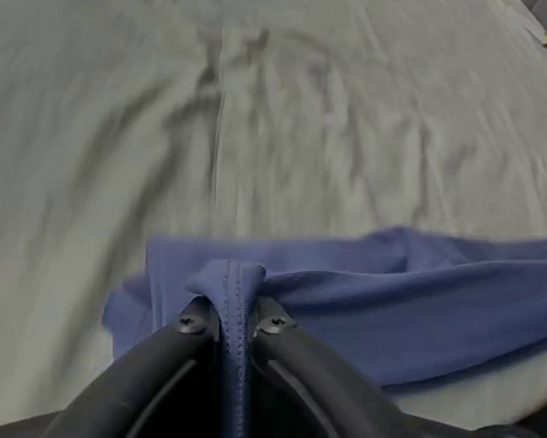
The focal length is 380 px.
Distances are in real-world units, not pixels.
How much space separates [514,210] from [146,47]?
395mm

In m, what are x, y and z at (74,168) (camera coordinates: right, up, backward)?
(-0.116, 0.026, -0.200)

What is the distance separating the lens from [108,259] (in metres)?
0.190

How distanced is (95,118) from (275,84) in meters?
0.147

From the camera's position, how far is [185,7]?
0.297 metres

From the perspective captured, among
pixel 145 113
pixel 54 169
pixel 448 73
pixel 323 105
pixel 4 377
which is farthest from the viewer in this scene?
pixel 448 73

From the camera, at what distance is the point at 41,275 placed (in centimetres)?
17.3

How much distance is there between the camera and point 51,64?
0.218 m

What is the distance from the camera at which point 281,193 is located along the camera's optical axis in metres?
0.250

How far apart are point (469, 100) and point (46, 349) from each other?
0.500 m

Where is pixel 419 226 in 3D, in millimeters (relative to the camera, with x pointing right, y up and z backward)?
(115, -9, -290)

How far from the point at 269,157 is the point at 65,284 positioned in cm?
15.5

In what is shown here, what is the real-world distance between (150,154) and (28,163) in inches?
3.00

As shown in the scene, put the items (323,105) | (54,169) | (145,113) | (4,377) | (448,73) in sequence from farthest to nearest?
(448,73) → (323,105) → (145,113) → (54,169) → (4,377)

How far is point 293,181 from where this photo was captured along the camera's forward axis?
0.847 feet

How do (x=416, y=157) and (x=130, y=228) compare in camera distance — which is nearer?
(x=130, y=228)

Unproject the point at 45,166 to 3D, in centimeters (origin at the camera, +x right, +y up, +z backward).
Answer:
(-13.3, 2.6, -19.3)

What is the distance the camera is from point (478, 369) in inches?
9.75

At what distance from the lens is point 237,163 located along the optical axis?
0.810 feet

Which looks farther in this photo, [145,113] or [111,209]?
[145,113]

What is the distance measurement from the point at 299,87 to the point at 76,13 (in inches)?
7.82

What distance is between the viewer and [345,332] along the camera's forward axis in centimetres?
21.1
